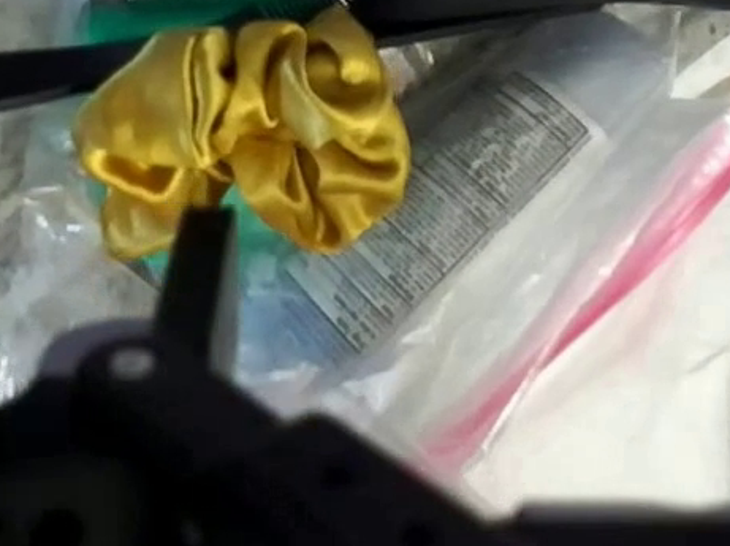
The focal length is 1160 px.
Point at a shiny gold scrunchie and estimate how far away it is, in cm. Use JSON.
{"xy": [258, 133], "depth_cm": 28.1}
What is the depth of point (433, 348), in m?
0.305
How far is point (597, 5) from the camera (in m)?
0.336
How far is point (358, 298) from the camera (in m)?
0.326
